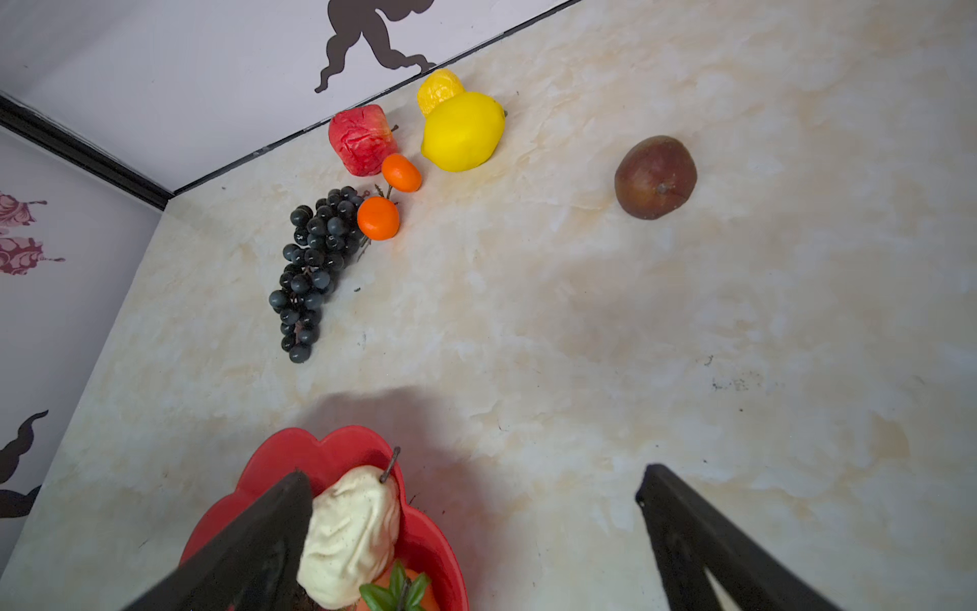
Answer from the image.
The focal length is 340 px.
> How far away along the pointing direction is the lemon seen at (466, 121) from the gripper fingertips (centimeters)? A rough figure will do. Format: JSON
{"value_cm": 28}
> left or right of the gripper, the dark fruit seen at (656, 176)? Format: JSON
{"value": "right"}
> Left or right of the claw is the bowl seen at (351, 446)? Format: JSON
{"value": "left"}
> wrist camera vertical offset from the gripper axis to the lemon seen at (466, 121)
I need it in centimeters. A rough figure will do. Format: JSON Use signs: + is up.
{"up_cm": 8}
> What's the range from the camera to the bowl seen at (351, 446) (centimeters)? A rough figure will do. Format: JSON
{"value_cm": 25}
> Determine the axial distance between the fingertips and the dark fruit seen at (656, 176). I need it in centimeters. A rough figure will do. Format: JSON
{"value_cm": 17}
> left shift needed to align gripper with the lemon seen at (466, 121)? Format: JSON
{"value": true}
